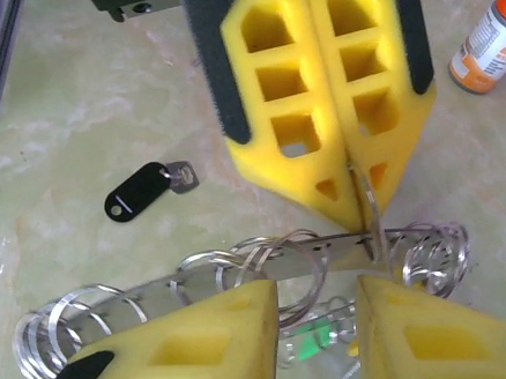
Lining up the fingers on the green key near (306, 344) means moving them 0.1 inches left and 6.5 inches down.
